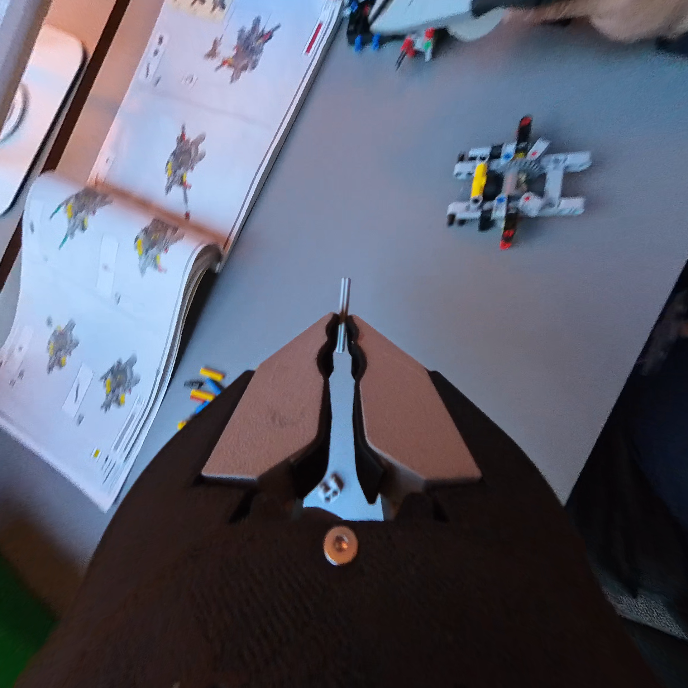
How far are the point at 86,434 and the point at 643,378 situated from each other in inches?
21.56

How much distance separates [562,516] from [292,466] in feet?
0.19

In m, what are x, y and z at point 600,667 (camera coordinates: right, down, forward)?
(0.034, 0.043, 0.038)

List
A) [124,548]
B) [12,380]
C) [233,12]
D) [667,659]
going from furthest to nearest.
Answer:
[12,380], [233,12], [667,659], [124,548]

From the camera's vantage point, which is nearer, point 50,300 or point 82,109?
point 50,300

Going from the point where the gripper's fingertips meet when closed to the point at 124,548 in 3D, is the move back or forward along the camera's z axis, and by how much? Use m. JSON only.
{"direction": "back", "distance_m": 0.100}

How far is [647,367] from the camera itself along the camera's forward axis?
268 mm

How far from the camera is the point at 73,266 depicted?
0.904 ft

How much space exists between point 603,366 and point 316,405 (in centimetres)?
22.9

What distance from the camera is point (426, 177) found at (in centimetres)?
24.0

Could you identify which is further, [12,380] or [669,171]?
[12,380]

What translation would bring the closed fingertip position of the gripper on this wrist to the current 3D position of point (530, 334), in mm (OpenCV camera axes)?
(140, 8, 64)

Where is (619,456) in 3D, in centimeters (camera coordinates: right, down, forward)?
(28.8, 11.7, 30.1)

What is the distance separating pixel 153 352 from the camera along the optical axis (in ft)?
0.87

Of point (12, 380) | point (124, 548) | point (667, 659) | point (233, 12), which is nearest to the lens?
point (124, 548)

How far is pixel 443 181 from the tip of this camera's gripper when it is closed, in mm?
167

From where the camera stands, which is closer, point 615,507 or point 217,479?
point 217,479

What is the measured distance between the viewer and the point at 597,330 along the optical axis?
20.8 cm

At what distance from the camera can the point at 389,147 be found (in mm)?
248

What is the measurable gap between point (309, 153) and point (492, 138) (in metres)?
0.15

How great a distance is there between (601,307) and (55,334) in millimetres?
497

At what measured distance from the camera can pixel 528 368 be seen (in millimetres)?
215

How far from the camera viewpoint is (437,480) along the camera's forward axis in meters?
0.06

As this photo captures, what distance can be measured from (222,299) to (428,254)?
7.46 inches

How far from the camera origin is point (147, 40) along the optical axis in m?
0.31

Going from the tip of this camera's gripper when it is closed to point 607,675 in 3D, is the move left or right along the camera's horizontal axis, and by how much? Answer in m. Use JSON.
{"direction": "right", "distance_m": 0.035}

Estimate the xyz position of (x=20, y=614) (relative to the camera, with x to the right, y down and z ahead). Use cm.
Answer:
(-30.1, 25.2, 26.9)
